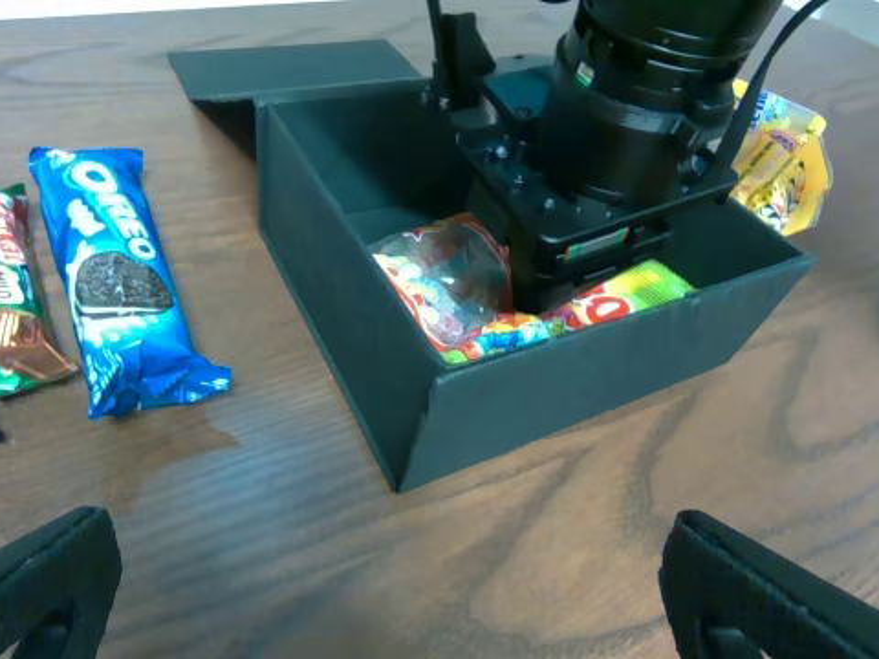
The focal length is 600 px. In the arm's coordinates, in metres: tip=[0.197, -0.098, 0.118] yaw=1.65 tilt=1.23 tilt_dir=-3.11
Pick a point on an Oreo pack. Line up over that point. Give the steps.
Oreo pack: pixel (147, 372)
Spot straight below the gripper: below the picture
Offset right in the picture ≈ -0.081 m
Offset up in the picture ≈ 0.110 m
Picture right, in the arm's axes = (cos(yaw), sin(yaw)) = (cos(1.65), sin(1.65)) = (-0.079, 0.997)
Picture up, in the arm's axes = (-sin(yaw), cos(yaw)) = (-0.997, -0.079)
Move = offset right · picture right + offset up · picture up = -0.081 · (-0.079, 0.997) + 0.110 · (-0.997, -0.079) = (-0.103, -0.089) m
New position = tip + move = (0.197, -0.098) + (-0.103, -0.089) = (0.094, -0.187) m
Distance to move = √((-0.103)² + (-0.089)²) = 0.136 m
Lined up already (within 0.02 m)? 0.136 ≥ 0.02, so no
